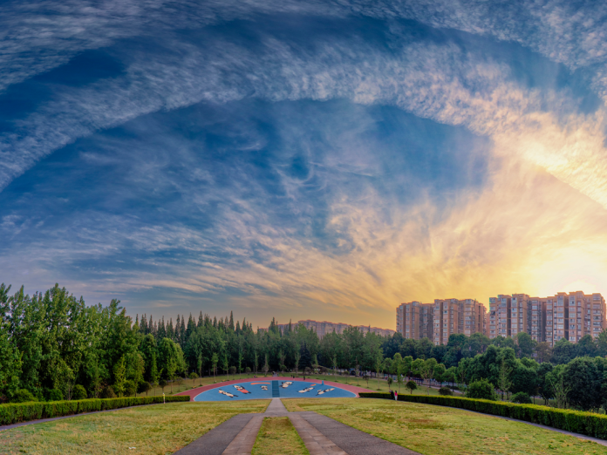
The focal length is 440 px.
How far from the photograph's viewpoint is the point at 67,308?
49839 mm

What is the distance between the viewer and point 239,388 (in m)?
65.7

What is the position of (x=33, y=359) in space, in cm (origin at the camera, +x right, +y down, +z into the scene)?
(-2462, 1208, 4147)

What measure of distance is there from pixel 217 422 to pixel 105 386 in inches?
1101

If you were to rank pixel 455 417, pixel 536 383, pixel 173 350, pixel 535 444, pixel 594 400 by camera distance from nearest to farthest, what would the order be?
pixel 535 444, pixel 455 417, pixel 594 400, pixel 536 383, pixel 173 350

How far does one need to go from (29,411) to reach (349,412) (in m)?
23.0

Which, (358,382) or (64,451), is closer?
(64,451)

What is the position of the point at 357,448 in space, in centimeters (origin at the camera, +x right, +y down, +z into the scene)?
(233, 951, 1921)

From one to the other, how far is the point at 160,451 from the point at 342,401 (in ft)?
97.8

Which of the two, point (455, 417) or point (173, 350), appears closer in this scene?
point (455, 417)

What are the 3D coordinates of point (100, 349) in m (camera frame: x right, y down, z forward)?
(-24.19, 14.56, 54.00)

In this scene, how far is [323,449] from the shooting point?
1945cm

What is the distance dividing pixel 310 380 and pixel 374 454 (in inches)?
2517

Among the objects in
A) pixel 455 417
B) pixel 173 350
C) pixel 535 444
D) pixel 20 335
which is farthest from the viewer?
pixel 173 350

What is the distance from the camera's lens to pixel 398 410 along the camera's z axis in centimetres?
3624

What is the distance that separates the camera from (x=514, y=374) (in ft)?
200

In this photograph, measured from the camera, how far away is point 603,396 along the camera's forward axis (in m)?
50.1

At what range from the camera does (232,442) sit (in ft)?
74.9

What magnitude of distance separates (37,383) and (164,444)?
27034 mm

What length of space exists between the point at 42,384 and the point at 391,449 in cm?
3901

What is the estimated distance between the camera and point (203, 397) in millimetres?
59281

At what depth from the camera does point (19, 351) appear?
40428 mm

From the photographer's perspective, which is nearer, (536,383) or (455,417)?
(455,417)
